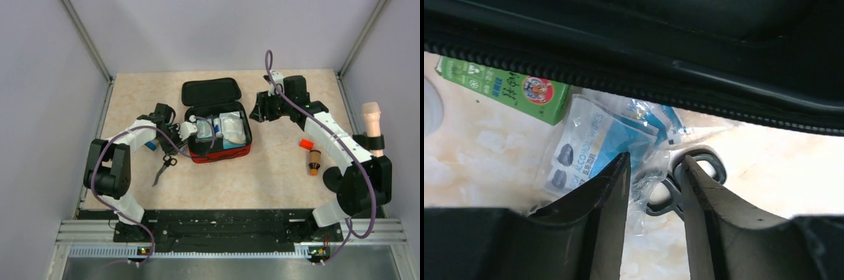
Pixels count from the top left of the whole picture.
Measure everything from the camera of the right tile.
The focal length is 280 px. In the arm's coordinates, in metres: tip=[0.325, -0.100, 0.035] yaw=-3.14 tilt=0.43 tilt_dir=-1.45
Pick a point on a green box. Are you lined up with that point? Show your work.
Green box: pixel (506, 89)
Going straight down, the gripper lands at: (655, 147)
Gap right in the image ≈ -0.072 m
Gap up in the image ≈ 0.041 m
Image right, in the arm's axes = (cos(yaw), sin(yaw)) = (cos(-3.14), sin(-3.14)) = (-1.000, -0.002)
Image up, in the arm's axes = (-sin(yaw), cos(yaw)) = (0.002, -1.000)
Move = gap right · image right + gap up · image up = -0.072 · (-1.000, -0.002) + 0.041 · (0.002, -1.000) = (0.072, -0.041) m
Goal = tip + move = (0.325, -0.100) + (0.072, -0.041) = (0.397, -0.141) m
Length of the move = √(0.072² + (-0.041)²) = 0.083 m
Lined up (within 0.02 m)? 0.083 ≥ 0.02, so no
